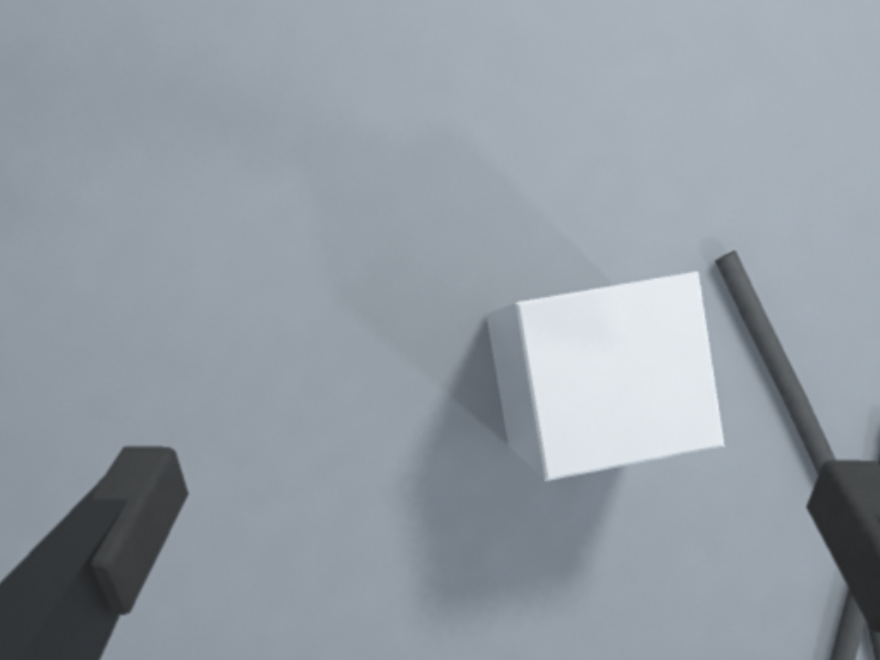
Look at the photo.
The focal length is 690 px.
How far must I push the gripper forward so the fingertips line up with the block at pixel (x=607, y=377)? About 0.034 metres
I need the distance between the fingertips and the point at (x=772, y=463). About 0.123 metres
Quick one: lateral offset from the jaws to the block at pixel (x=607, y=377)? 0.023 metres right
